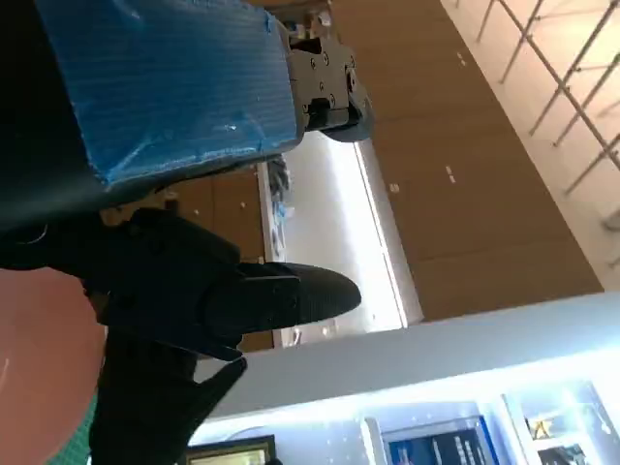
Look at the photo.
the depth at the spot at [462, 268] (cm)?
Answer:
182 cm
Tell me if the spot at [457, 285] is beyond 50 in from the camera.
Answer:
yes
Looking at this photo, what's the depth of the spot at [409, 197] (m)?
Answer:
2.05 m
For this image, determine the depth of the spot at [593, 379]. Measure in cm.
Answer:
105 cm
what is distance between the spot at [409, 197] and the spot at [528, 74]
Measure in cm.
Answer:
177 cm
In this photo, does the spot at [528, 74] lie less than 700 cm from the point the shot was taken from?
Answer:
yes
